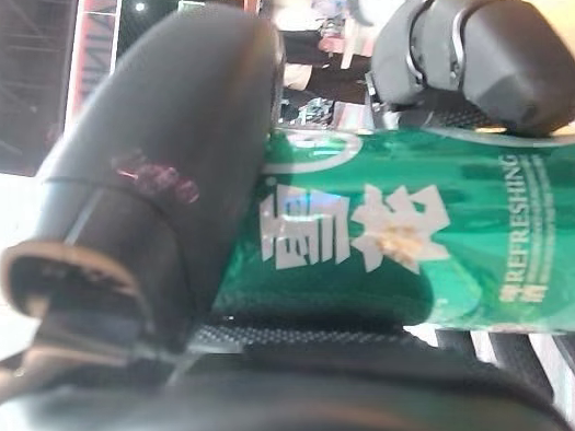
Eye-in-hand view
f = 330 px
Query: Would you say the can located at <430, 251> sits under 1 inch away from the camera?
(A) Yes (B) No
Result: B
Query: how far away is the spot at pixel <417, 234> from the camera in this shot
(A) 5.4 inches (B) 1.3 inches (C) 0.7 inches (D) 2.7 inches
Result: D
Query: Depth to the spot at pixel <335, 222>, please.
(A) 1.3 inches (B) 2.6 inches (C) 10.4 inches (D) 5.2 inches
Result: B
